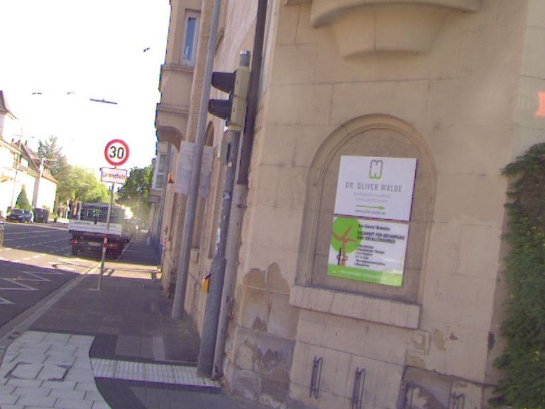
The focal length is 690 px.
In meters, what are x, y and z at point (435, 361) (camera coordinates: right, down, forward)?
(1.24, 1.17, 5.41)

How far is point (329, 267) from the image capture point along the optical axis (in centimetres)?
615

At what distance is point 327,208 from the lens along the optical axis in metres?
6.20

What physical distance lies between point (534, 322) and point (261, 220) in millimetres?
2572

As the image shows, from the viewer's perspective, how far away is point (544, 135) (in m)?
5.30

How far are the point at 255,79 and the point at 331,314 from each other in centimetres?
249

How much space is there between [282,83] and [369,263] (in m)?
1.79

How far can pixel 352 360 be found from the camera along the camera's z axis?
18.8ft

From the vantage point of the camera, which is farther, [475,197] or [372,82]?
[372,82]

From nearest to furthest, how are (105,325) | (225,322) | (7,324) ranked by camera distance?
(225,322) → (7,324) → (105,325)

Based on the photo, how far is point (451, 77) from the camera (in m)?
5.58

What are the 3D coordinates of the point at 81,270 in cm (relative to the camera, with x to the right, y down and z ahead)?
(-590, 195, 2069)

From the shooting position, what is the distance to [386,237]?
5.88 metres

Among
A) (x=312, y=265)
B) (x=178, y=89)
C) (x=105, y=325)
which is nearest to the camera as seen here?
(x=312, y=265)

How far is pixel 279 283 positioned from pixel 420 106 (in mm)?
1923

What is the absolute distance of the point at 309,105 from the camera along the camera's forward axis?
6.28m

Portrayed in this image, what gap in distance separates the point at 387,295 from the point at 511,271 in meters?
1.03

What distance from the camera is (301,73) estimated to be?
636 centimetres

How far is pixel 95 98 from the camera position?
40.8 m

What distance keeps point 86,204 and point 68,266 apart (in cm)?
957

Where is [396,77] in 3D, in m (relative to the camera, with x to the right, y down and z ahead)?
(1.01, -1.01, 5.85)

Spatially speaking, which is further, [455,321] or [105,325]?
[105,325]
